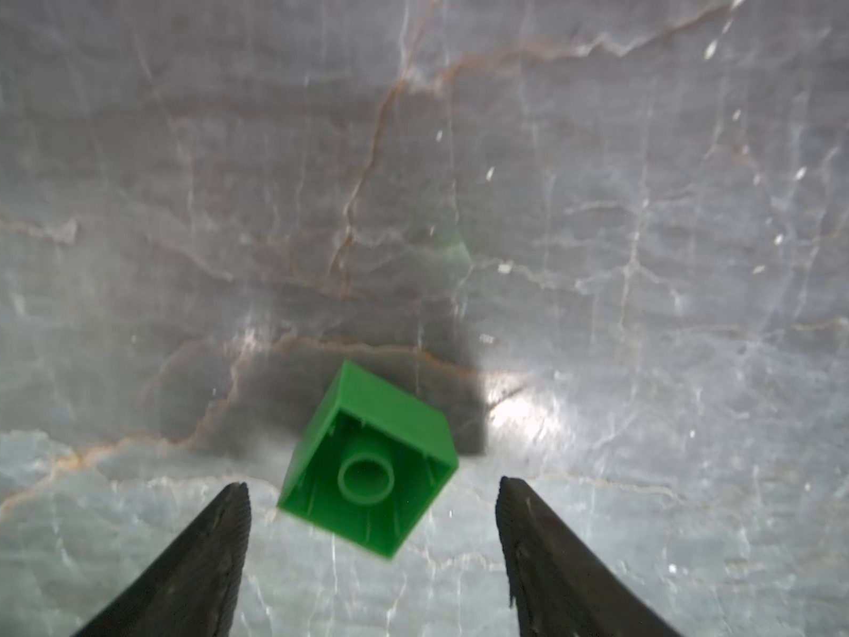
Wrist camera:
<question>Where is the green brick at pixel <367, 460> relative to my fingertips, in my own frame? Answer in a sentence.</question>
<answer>The green brick at pixel <367, 460> is 0.2 centimeters to the left, 1.5 centimeters up and 0.1 centimeters forward.</answer>
